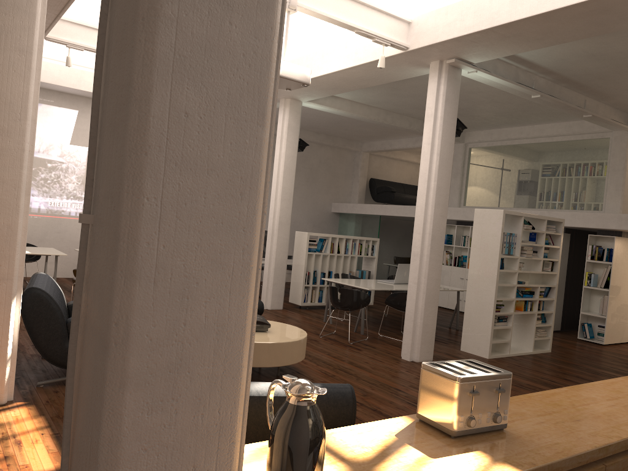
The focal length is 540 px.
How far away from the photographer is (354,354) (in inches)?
359

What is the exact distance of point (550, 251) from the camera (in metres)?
11.1

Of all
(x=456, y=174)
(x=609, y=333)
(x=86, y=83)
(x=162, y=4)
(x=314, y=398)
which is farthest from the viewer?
(x=456, y=174)

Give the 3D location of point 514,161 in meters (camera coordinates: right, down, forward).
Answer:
(5.61, -2.07, 15.23)

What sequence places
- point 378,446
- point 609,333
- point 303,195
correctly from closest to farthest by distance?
1. point 378,446
2. point 609,333
3. point 303,195

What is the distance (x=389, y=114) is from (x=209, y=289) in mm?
13728

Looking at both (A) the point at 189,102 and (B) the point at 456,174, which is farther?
(B) the point at 456,174

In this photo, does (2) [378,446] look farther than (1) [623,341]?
No

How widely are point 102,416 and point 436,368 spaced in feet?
5.65

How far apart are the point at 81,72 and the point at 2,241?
10.0m

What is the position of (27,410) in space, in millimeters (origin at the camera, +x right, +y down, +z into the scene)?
(-2842, 1739, 5403)

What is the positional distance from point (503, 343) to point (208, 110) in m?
9.92

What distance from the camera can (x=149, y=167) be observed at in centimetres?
138

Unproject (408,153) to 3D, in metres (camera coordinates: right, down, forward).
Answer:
(3.79, -3.27, 21.74)

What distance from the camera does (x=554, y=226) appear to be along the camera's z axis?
10.8 meters

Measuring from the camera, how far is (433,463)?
2262 mm

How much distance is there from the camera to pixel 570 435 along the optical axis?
2757mm

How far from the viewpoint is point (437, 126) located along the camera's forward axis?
8957mm

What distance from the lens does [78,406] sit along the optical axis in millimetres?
1590

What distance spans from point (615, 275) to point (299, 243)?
7.32 meters

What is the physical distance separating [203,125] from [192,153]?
0.27 ft

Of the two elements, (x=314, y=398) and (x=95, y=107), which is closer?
(x=95, y=107)

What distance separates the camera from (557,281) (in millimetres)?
10961
